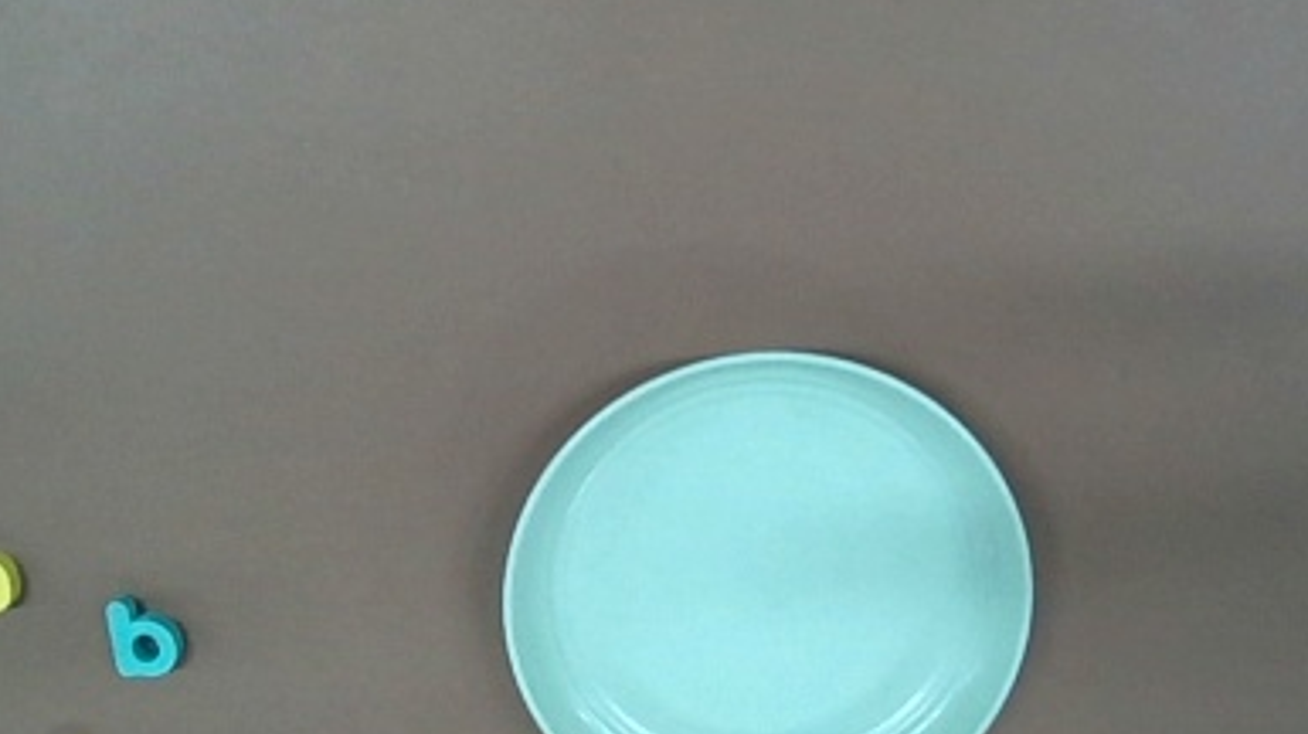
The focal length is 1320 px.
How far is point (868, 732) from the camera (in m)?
0.530
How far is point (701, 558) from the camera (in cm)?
50.9
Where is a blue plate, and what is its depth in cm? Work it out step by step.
Position in the image: (772, 569)
Opposite edges: (504, 598), (1031, 598)
Size in the image = 1031 - 504 = 527 px
Physical size: about 19.9 cm
Distance from the camera = focal length * physical size / size in the image = 1320 * 19.9 / 527 = 49.8 cm
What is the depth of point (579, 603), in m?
0.508
